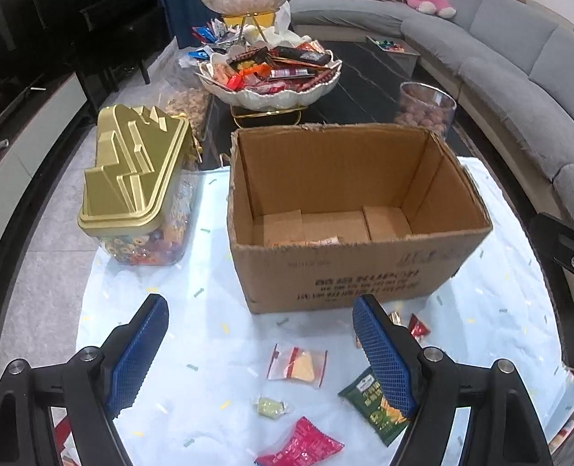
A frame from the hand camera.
Depth estimate for the yellow snack at (298, 365), please. In cm, please. -> 28.1 cm
What is the Euclidean distance between the yellow snack at (298, 365) and the open cardboard box at (355, 205)? In cm, please. -> 22.8 cm
Need depth of the tiered snack bowl at (268, 73) from the camera. In cm, please. -> 44.8 cm
I want to know how far the green chip bag at (378, 404) is from the camera. In cm, please. -> 25.1 cm
What is the depth value of the pink packet at (298, 456)? In cm, please. -> 20.8 cm
What's the camera depth reading for the gold-lidded candy tub at (136, 183)? In cm, please. -> 27.6 cm
What distance separates the spot at (309, 73) from the tiered snack bowl at (268, 73)? In cm, please. -> 7.4 cm
The open cardboard box at (355, 205) is how far from the camera? In cm, please. -> 39.0 cm
